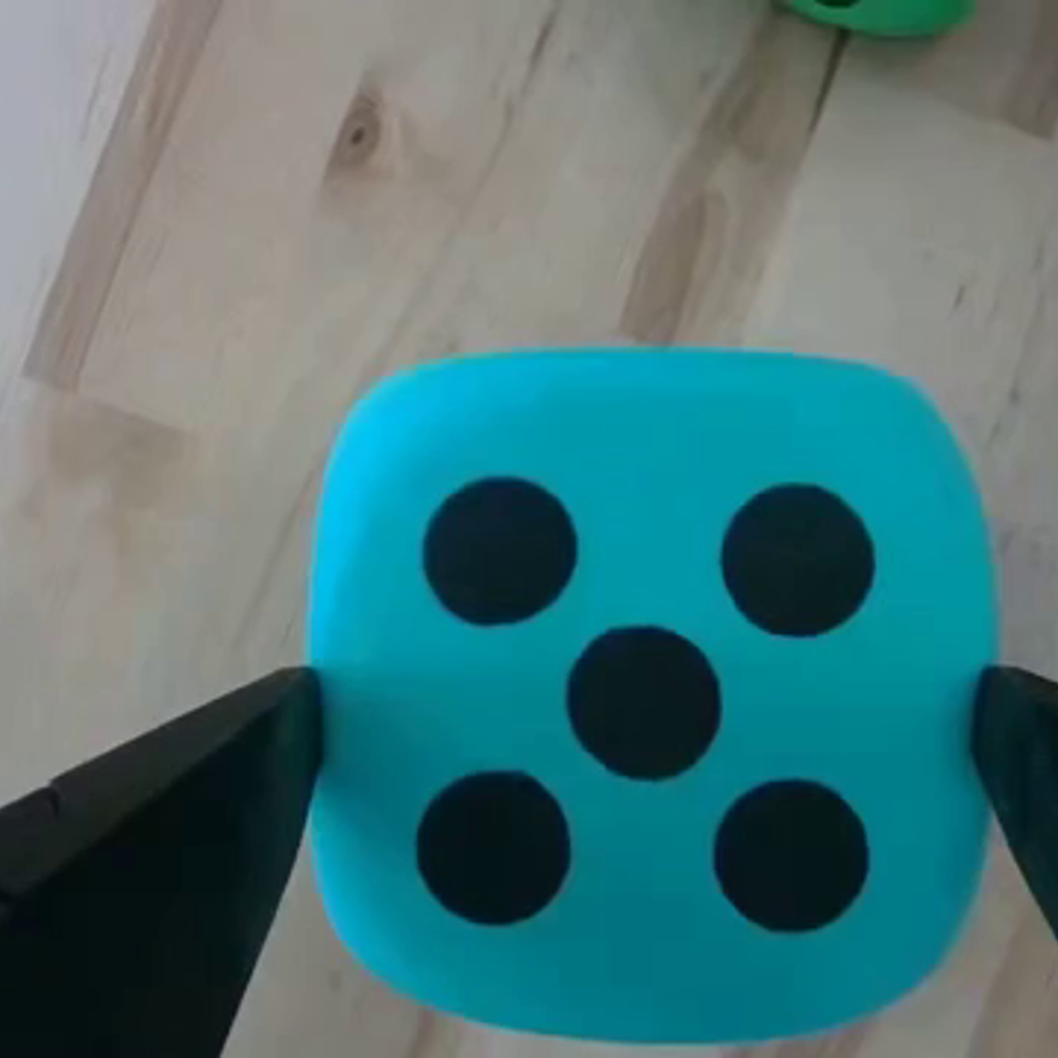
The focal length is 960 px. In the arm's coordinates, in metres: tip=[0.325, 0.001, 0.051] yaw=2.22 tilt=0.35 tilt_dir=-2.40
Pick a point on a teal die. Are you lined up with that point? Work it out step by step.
Teal die: pixel (648, 692)
Going straight down, the gripper lands at: (654, 703)
Gap right in the image ≈ -0.001 m
Gap up in the image ≈ 0.002 m
Image right, in the arm's axes = (cos(yaw), sin(yaw)) = (cos(2.22), sin(2.22)) = (-0.605, 0.797)
Image up, in the arm's axes = (-sin(yaw), cos(yaw)) = (-0.797, -0.605)
Move = gap right × image right + gap up × image up = -0.001 × (-0.605, 0.797) + 0.002 × (-0.797, -0.605) = (-0.001, -0.002) m
Goal = tip + move = (0.325, 0.001) + (-0.001, -0.002) = (0.324, -0.001) m
Length of the move = √((-0.001)² + (-0.002)²) = 0.002 m
Lined up (within 0.02 m)? 0.002 < 0.02, so yes
